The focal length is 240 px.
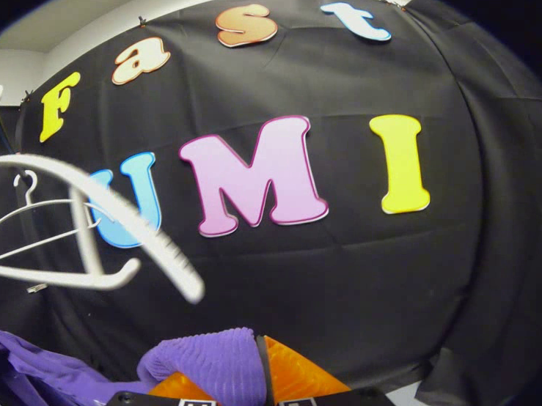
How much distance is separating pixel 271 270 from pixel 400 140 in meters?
0.516

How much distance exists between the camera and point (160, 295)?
604 mm

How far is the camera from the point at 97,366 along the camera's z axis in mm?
579

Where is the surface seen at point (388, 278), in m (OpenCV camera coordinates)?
(0.328, 0.219, 0.551)

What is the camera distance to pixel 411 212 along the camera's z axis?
53.3cm

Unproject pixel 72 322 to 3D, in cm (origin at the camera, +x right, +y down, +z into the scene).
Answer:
(-84.0, 55.5, 59.2)

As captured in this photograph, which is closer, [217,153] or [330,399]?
[330,399]

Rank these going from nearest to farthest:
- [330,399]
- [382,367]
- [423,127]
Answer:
[330,399] → [423,127] → [382,367]

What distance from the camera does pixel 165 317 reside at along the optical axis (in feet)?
1.994

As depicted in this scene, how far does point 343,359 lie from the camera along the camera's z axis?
0.581 meters

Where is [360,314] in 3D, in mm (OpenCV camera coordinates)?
(269, 350, 564)

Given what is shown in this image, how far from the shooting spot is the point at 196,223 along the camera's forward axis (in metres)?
0.584

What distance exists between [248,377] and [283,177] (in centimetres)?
50.1

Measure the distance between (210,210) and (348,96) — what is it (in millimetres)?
498

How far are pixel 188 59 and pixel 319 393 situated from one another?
80.9 cm

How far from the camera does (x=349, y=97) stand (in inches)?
20.84

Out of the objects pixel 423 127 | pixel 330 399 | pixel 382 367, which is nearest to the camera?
pixel 330 399

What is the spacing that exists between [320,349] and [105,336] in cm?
84.4

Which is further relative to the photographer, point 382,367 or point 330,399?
point 382,367

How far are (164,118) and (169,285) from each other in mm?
553

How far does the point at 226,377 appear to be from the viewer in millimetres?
68

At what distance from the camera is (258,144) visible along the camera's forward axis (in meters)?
0.549

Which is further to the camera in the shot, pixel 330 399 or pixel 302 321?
pixel 302 321
